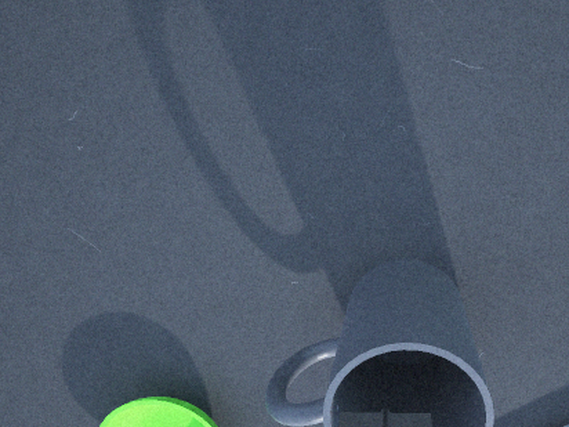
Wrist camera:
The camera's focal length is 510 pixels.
Relative to the camera, is the mug @ (402,377) farther off than the point at (199,355)? Return a boolean. -> false
Relative to the camera, is the point at (245,395) farther off than the point at (528,325)? Return a boolean. -> true
Using depth, how far is the point at (10,108) from the mug @ (402,377) in cm? Round it. -> 26
